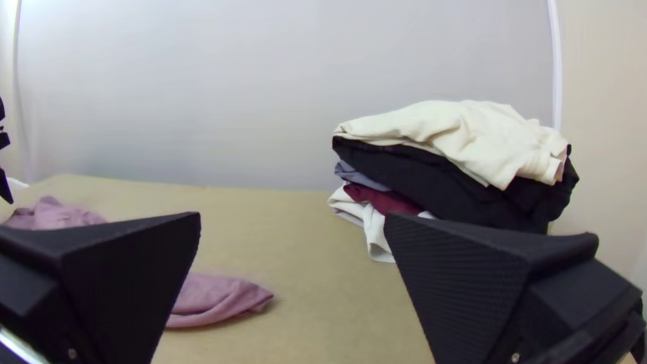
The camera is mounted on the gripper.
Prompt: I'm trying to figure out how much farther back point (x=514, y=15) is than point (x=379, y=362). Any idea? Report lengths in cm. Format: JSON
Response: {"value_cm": 29.6}

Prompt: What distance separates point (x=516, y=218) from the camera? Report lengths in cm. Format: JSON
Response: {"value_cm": 22.4}

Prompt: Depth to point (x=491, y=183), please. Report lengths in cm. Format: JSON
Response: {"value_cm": 23.0}

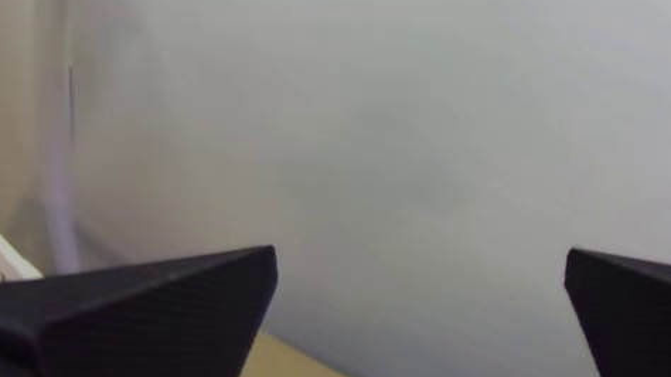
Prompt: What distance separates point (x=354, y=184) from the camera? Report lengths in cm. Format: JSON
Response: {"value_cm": 49.2}

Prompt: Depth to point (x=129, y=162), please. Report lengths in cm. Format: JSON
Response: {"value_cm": 62.7}

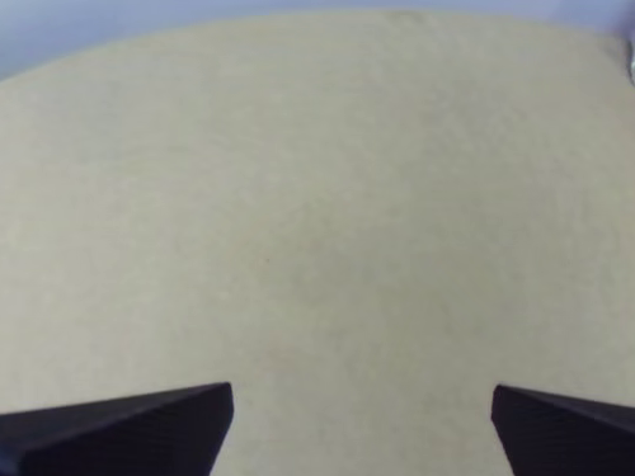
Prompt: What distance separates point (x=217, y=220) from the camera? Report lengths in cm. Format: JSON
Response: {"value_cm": 28.8}

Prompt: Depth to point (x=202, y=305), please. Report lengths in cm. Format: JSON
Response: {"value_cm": 26.1}

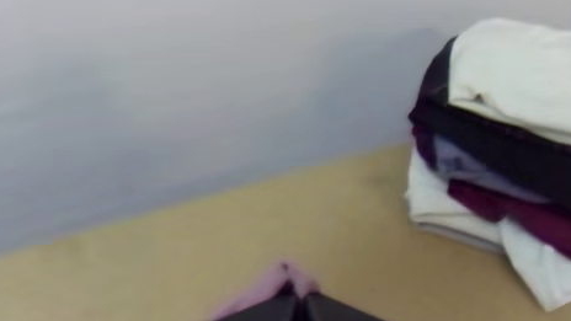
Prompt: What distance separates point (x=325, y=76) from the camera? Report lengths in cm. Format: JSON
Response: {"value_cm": 48.5}

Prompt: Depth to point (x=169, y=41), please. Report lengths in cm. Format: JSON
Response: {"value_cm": 37.6}

